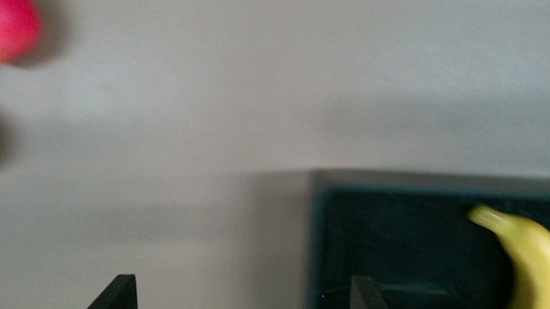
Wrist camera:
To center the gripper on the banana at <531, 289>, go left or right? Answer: right
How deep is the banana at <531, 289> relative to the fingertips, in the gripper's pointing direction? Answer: 14.5 cm
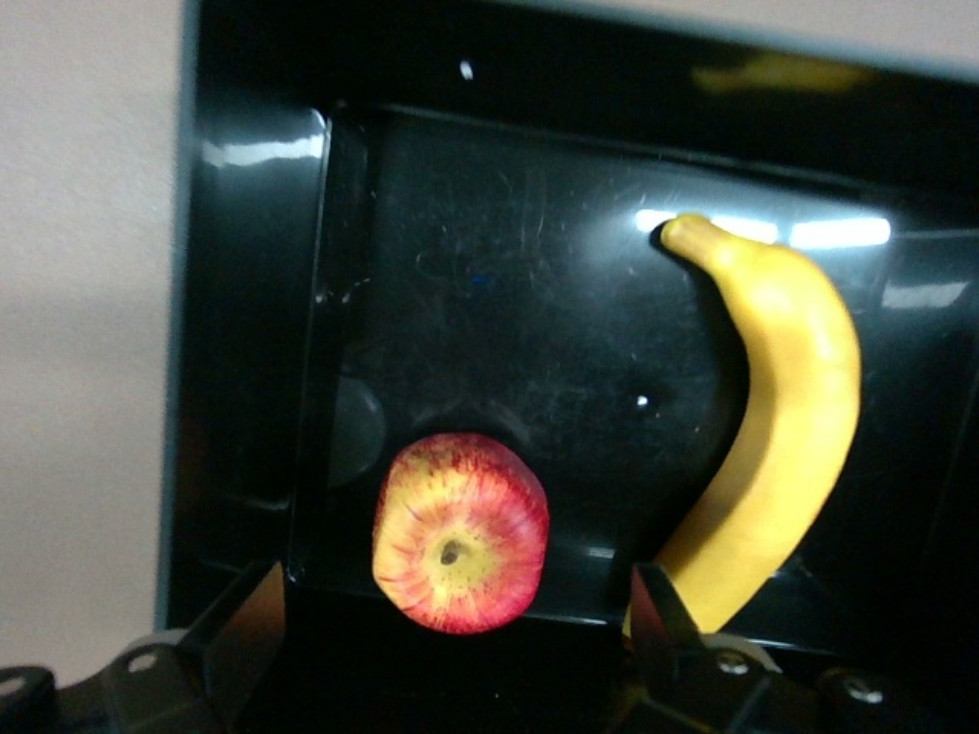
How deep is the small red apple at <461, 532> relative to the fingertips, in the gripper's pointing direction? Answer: 4.2 cm
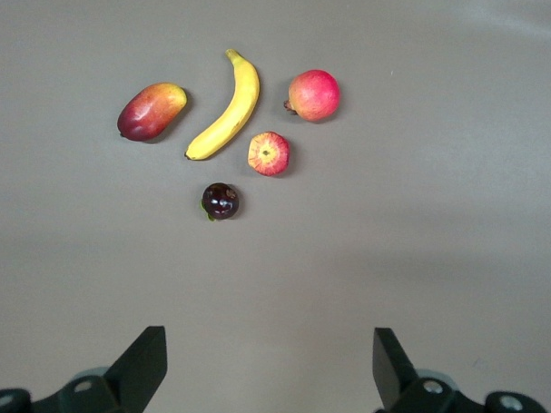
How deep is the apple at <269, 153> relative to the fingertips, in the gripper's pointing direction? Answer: 38.5 cm
